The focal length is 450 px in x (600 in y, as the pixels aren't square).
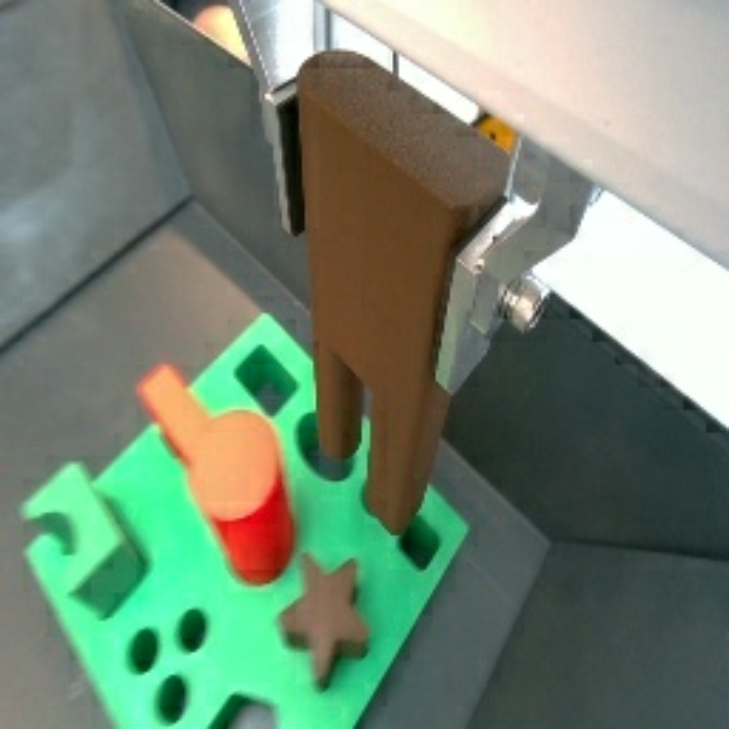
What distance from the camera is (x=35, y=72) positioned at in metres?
0.46

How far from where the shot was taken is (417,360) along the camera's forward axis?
0.14 metres

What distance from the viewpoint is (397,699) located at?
32.9 cm

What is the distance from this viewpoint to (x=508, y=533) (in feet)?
1.26

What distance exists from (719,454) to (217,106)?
478 mm

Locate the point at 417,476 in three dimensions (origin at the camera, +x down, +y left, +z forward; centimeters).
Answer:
(3.6, -2.6, 18.9)

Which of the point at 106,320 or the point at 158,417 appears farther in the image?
the point at 106,320

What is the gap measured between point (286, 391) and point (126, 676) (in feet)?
0.67

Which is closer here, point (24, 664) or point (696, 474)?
point (696, 474)

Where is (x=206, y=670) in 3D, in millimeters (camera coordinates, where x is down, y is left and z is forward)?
(150, 98, 288)

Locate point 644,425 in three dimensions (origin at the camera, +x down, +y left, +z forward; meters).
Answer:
(0.031, -0.196, 0.298)

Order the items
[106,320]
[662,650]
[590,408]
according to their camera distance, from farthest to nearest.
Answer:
[106,320] → [590,408] → [662,650]

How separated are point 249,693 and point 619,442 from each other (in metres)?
0.28

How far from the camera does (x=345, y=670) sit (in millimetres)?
292

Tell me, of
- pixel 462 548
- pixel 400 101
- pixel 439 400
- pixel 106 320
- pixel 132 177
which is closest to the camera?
pixel 400 101

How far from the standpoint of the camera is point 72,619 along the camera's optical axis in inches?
11.76

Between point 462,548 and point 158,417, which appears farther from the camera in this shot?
point 462,548

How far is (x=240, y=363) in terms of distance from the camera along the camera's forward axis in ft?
1.28

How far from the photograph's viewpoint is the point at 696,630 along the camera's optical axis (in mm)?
269

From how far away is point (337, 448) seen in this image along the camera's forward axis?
8.98 inches

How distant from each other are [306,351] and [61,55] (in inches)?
14.18

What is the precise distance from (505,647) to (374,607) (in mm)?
115
